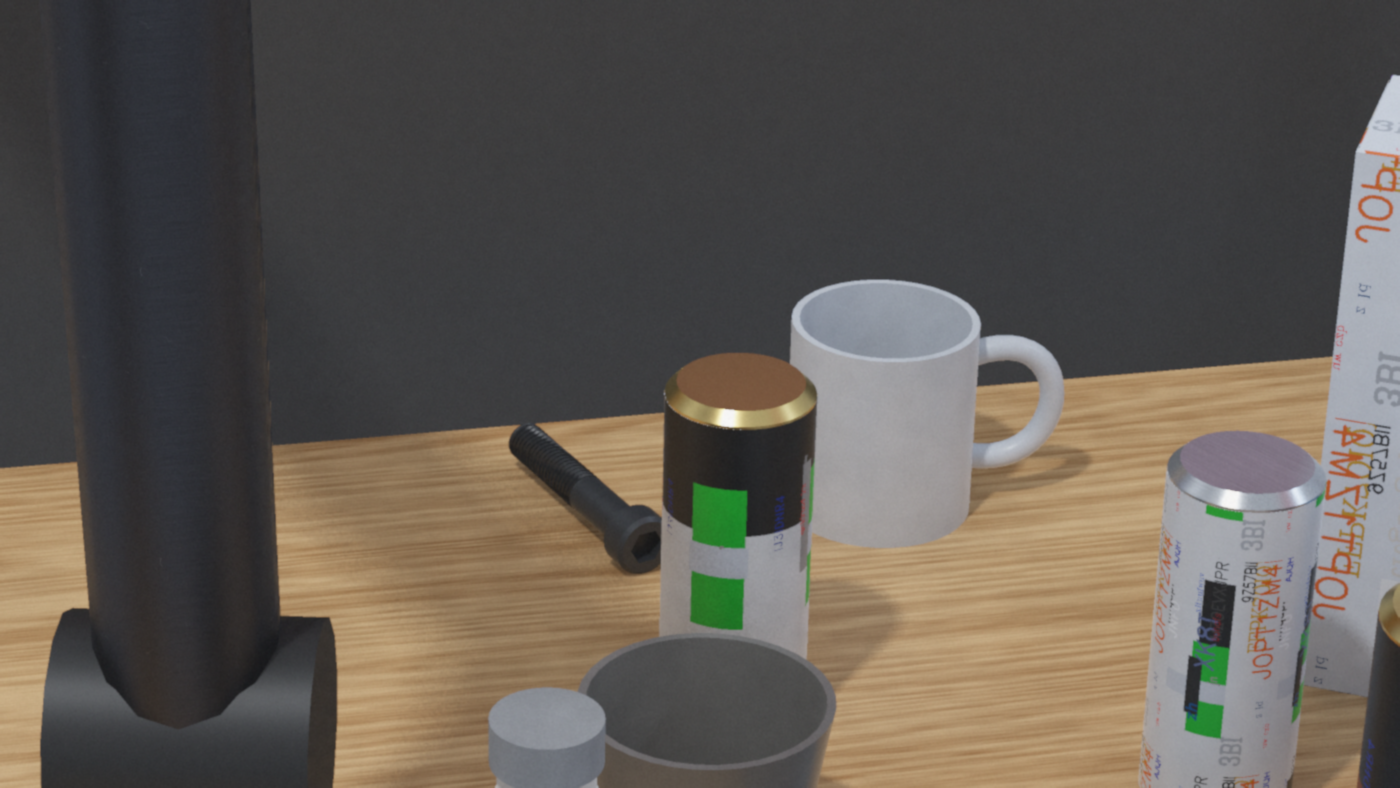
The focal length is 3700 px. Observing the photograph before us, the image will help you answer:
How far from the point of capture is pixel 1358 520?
133.0 cm

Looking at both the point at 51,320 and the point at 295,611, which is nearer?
the point at 295,611

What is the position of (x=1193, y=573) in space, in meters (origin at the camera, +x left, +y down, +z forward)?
(-0.165, 0.060, 1.234)

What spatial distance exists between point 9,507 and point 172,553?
441mm

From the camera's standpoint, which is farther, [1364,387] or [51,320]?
[51,320]

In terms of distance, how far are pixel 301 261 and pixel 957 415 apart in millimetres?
344

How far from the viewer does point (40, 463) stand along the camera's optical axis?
1.65 metres

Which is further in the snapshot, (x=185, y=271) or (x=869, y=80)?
(x=869, y=80)

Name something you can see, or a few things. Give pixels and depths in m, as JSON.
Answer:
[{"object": "mug", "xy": [904, 408], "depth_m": 1.425}, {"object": "bolt", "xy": [592, 500], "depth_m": 1.445}]

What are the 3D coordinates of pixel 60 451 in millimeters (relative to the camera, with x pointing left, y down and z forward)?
(285, 26, 1650)

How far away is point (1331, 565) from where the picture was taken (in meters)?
1.34

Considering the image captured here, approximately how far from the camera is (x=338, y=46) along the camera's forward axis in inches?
62.69

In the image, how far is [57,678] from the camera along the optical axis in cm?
108.0

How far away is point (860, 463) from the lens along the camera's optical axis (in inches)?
56.57

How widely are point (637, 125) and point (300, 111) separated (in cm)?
15.0

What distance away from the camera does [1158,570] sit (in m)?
1.25

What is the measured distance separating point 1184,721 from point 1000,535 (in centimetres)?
21.8

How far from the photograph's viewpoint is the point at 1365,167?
50.06 inches
